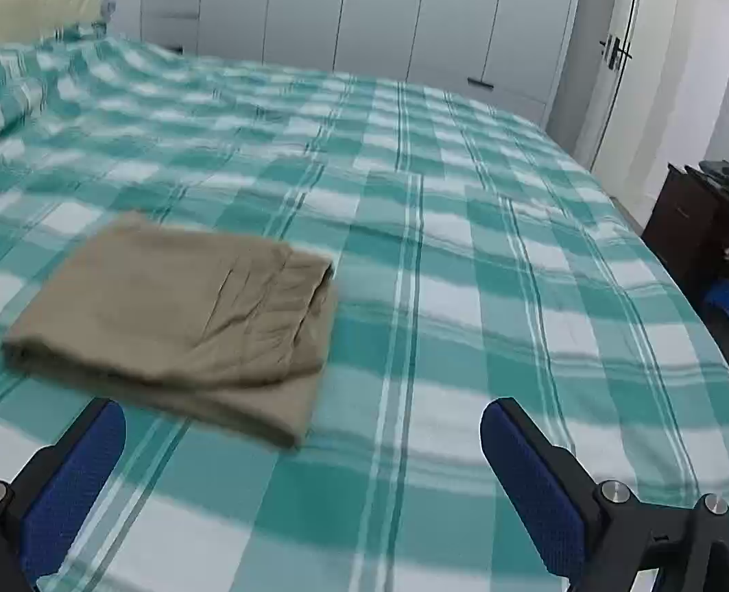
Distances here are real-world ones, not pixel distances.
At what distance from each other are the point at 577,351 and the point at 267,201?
0.460m

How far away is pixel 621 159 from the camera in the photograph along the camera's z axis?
244.1cm

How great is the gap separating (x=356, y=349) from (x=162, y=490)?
22.1cm

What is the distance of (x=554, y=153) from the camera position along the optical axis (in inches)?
43.97

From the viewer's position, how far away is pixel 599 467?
0.337 meters

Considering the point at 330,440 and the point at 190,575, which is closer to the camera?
the point at 190,575

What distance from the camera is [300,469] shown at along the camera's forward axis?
0.296 meters

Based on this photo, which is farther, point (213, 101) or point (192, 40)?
point (192, 40)

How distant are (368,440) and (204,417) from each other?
132mm

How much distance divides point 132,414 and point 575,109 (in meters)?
2.533

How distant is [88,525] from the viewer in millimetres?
206

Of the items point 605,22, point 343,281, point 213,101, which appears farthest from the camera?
point 605,22

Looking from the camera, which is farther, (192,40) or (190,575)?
(192,40)

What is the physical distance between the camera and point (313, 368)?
348mm

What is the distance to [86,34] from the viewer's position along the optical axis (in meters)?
1.014

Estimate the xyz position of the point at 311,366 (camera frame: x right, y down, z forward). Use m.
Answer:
(-0.043, 0.059, 0.346)

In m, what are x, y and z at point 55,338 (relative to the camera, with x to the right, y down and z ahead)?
(-0.266, 0.040, 0.294)

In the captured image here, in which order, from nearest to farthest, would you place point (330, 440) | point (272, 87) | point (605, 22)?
point (330, 440)
point (272, 87)
point (605, 22)

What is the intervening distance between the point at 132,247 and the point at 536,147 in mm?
1113

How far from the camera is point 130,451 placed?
265 millimetres

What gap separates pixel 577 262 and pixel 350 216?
37.2cm

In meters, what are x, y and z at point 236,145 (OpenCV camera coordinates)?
(-0.241, -0.290, 0.748)

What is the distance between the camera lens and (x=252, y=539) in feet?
0.780
